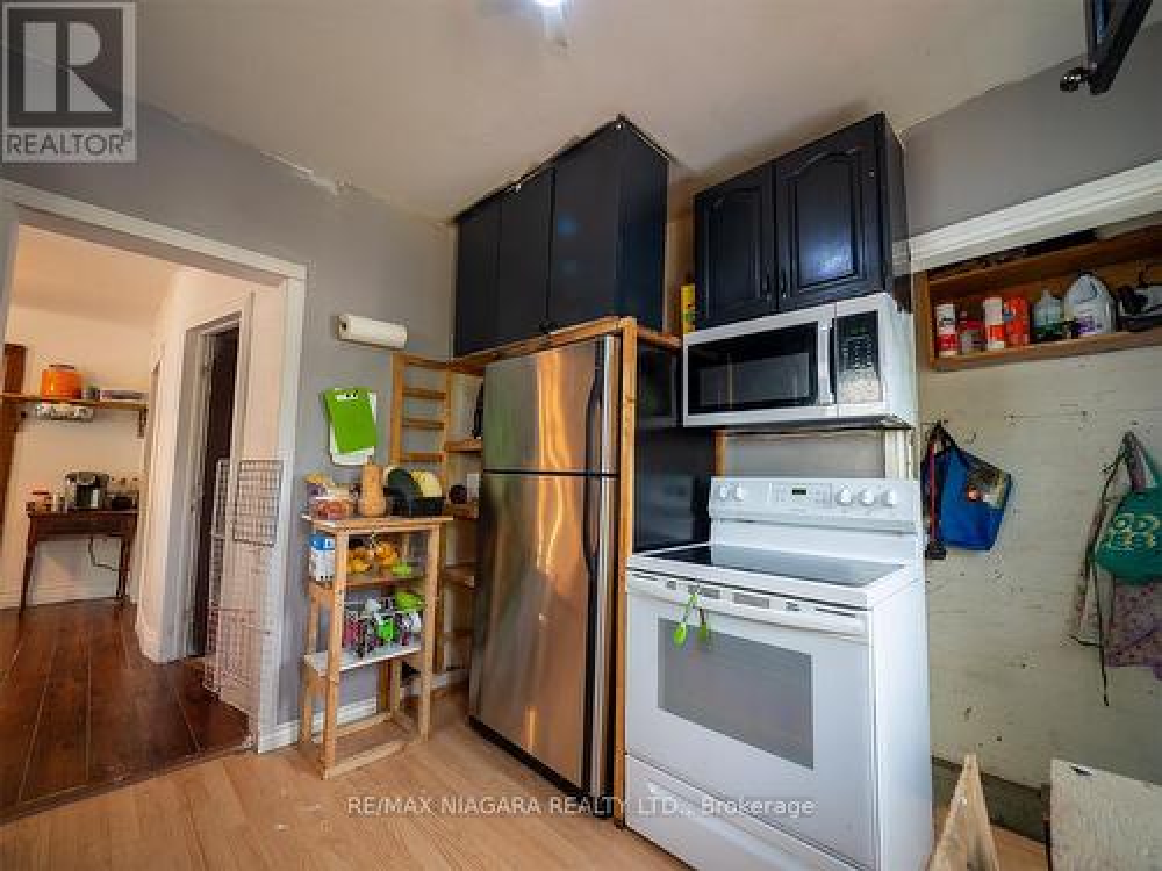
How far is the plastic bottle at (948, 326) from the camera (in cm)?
184.1
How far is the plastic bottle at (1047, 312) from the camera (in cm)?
168.7
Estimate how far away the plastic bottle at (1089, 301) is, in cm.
159.7
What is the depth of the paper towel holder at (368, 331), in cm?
229.3
